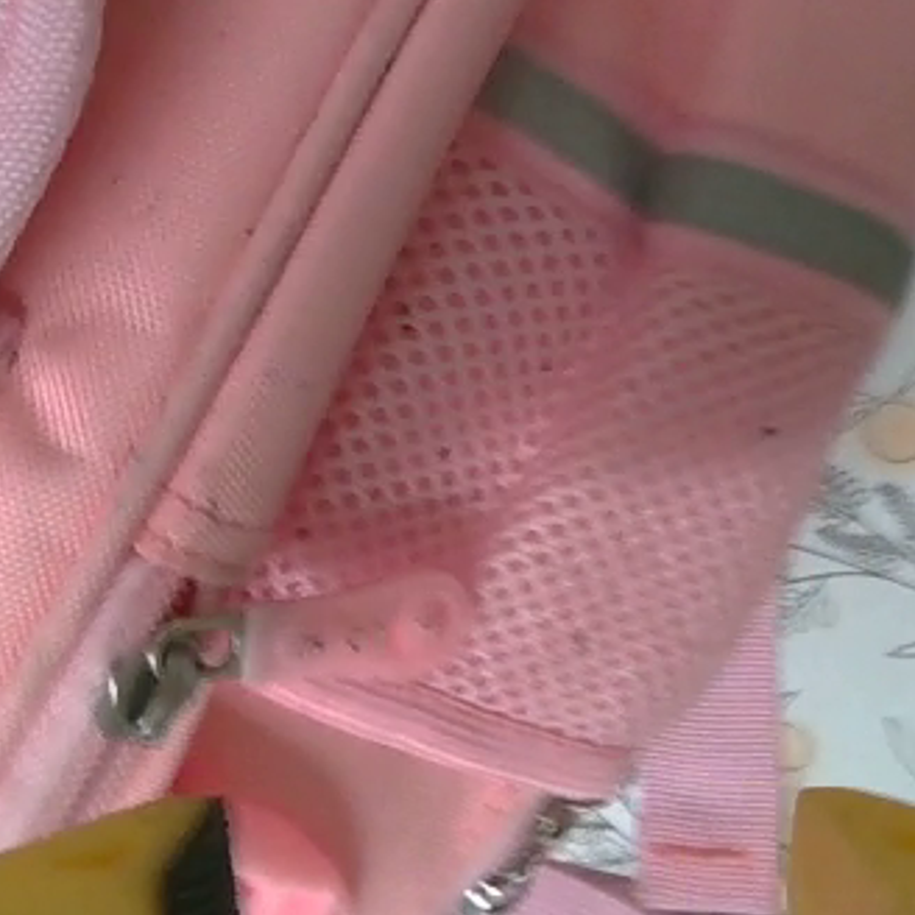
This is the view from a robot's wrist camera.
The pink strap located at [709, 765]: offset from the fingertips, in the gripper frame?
3.9 cm right, then 6.9 cm down, then 8.5 cm forward
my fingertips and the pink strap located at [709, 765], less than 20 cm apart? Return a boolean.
true
